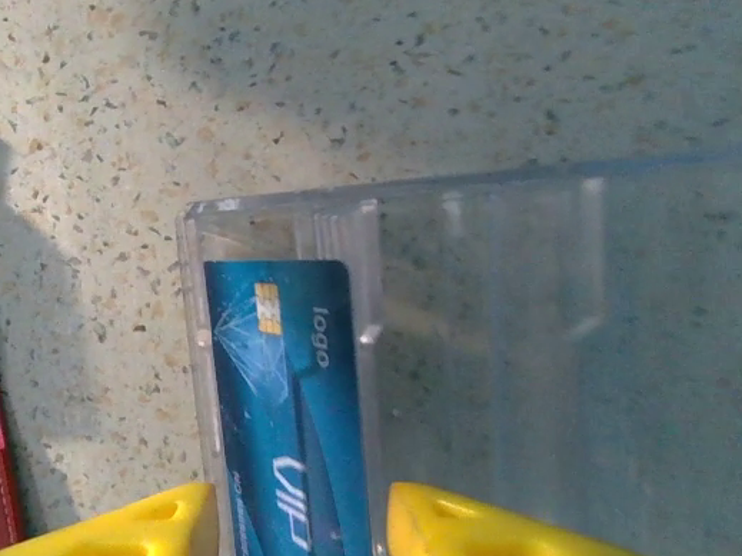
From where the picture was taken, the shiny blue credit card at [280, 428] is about 12.3 centimetres away.
